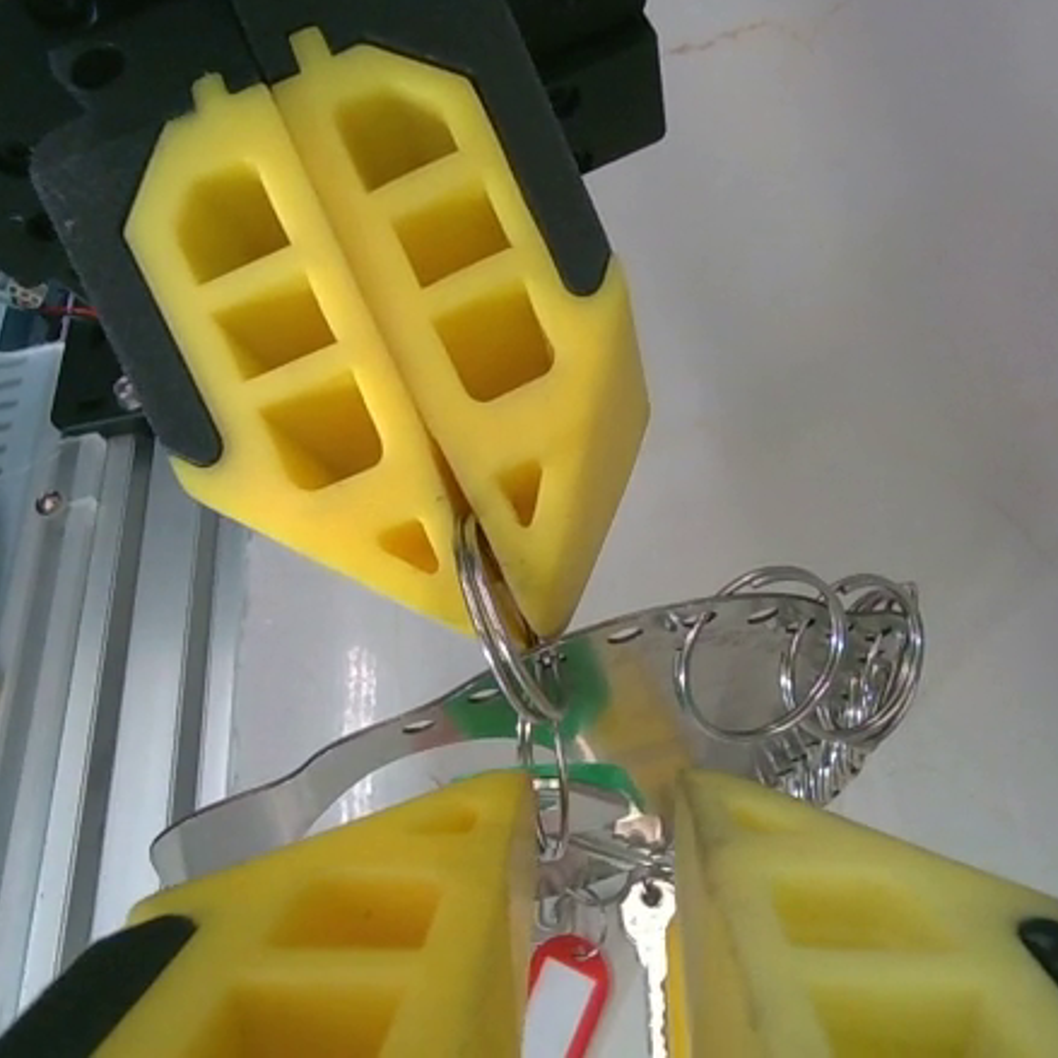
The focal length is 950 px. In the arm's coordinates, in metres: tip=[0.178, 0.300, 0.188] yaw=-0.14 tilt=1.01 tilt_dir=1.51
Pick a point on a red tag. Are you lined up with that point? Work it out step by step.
Red tag: at (567, 974)
Where the gripper would land if lowered straight down: (616, 834)
Offset right in the picture ≈ -0.031 m
Offset up in the picture ≈ -0.003 m
Picture right, in the arm's axes = (cos(yaw), sin(yaw)) = (cos(-0.14), sin(-0.14)) = (0.990, -0.140)
Picture up, in the arm's axes = (-sin(yaw), cos(yaw)) = (0.140, 0.990)
Move = offset right * picture right + offset up * picture up = -0.031 * (0.990, -0.140) + (-0.003) * (0.140, 0.990) = (-0.031, 0.001) m
Goal = tip + move = (0.178, 0.300) + (-0.031, 0.001) = (0.147, 0.301) m
Distance to move = sqrt((-0.031)^2 + 0.001^2) = 0.031 m
Lined up (within 0.02 m)? 0.031 >= 0.02, so no
